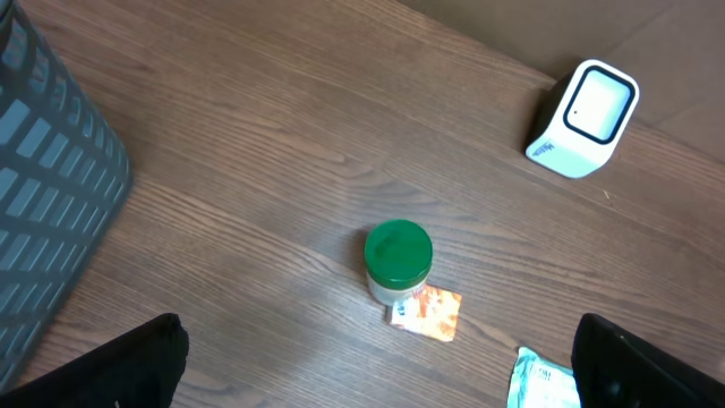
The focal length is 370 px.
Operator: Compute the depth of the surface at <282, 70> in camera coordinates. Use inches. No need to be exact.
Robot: I'd estimate 19 in.
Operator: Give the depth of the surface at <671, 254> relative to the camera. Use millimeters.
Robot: The camera is 510 mm from the surface at <671, 254>.
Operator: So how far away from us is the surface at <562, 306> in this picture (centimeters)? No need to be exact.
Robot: About 46 cm from the camera.
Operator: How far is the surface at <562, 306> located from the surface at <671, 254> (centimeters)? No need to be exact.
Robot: approx 19 cm
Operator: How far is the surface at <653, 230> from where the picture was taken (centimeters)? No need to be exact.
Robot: Estimated at 51 cm.
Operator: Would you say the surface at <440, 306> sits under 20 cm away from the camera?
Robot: nope
